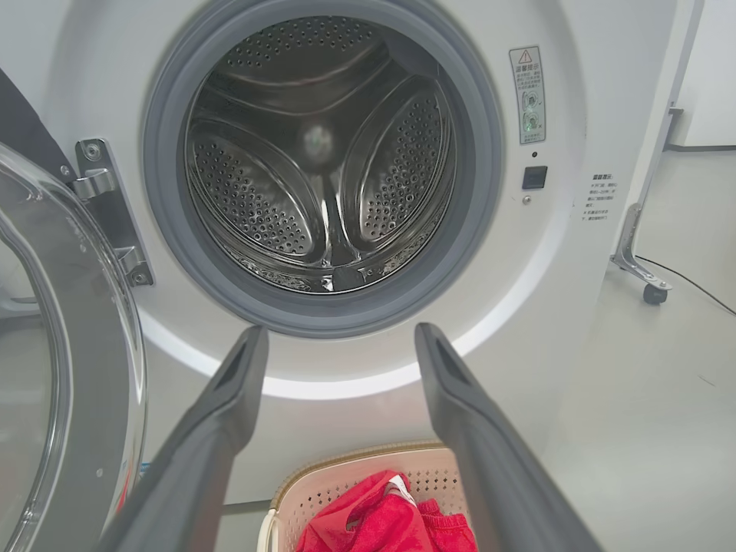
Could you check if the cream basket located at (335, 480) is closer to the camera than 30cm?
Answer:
No.
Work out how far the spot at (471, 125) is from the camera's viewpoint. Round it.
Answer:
33cm.
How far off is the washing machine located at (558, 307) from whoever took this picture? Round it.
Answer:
41cm.
